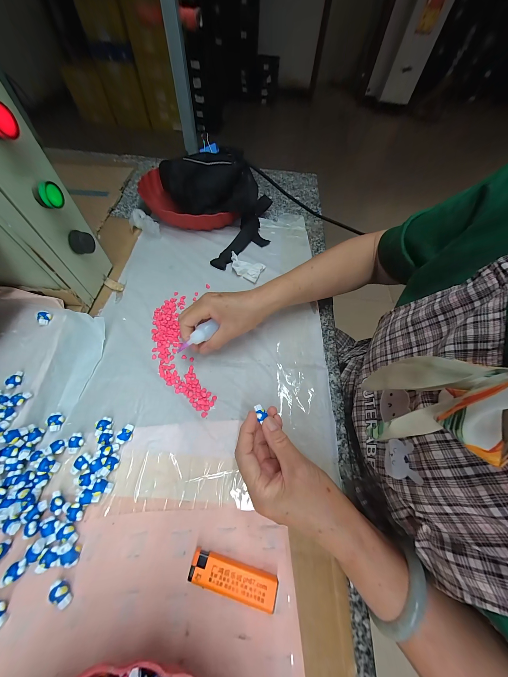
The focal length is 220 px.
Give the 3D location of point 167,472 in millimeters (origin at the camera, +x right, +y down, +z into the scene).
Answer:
(-98, 153, 251)

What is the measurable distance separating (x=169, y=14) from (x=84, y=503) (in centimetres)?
82.8

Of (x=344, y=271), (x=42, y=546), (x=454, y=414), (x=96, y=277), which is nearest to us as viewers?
(x=454, y=414)

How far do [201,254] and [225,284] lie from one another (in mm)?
100

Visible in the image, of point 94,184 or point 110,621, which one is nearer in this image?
point 110,621

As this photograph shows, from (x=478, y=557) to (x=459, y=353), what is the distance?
0.14m

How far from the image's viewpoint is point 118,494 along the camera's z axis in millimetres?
239

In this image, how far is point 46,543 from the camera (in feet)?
0.69

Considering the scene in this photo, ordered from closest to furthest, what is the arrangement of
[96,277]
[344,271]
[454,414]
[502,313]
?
[454,414] < [502,313] < [344,271] < [96,277]

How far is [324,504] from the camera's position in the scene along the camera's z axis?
18.6 cm

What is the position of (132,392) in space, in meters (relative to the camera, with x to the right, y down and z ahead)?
(-0.163, 0.072, 0.295)

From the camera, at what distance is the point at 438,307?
209mm

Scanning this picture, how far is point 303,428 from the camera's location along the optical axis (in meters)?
0.28

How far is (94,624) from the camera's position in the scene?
0.19 metres

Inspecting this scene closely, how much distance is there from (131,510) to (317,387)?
0.26 metres

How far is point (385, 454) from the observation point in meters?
0.21

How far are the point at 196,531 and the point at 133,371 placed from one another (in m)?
0.21

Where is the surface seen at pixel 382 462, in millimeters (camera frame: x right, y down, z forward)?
(122, 118, 210)

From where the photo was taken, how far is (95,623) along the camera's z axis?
19.3cm

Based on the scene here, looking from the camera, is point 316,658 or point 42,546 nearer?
point 316,658

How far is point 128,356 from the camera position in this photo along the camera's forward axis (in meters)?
0.32

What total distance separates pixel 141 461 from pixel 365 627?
10.60 inches
